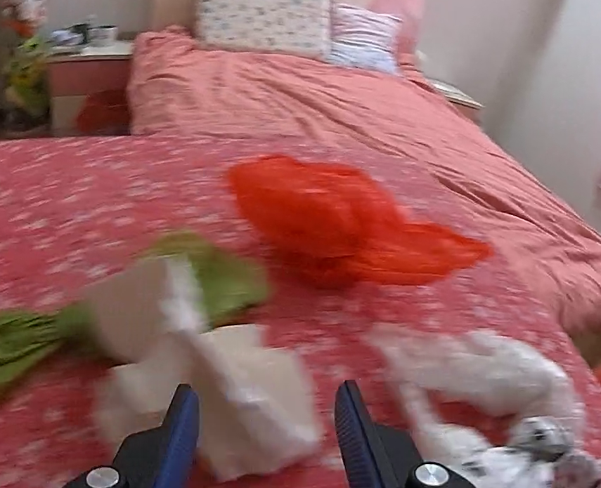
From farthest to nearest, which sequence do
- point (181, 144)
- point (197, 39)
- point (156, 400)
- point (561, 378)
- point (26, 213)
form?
point (197, 39), point (181, 144), point (26, 213), point (561, 378), point (156, 400)

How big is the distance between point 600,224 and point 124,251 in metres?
3.054

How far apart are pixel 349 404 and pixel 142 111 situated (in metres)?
1.429

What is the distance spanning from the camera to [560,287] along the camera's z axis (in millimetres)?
888

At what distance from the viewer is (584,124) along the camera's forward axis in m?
2.510

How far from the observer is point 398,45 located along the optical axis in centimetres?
242.6

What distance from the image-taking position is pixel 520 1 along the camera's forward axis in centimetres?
257.8

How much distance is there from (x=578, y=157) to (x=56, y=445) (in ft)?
10.764

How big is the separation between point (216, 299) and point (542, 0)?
11.915 feet

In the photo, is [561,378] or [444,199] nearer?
[561,378]

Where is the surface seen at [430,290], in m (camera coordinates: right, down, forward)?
(0.105, 0.036, 0.339)

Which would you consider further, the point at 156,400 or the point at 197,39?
the point at 197,39

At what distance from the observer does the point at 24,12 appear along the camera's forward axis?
5.270 feet

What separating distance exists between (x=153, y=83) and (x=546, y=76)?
9.295 feet

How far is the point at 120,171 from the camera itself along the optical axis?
1.237 ft

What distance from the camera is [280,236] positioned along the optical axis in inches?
11.35

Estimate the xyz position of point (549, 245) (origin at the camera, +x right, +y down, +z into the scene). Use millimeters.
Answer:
(697, -12, 1077)

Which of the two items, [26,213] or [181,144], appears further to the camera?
[181,144]

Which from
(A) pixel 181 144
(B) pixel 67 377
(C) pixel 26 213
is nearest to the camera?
(B) pixel 67 377

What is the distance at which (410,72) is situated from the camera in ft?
7.745

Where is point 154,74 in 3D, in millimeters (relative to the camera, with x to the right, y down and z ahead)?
(-550, -669, 1532)

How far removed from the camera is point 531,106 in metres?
2.946

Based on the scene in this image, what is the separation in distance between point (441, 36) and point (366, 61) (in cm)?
85.3
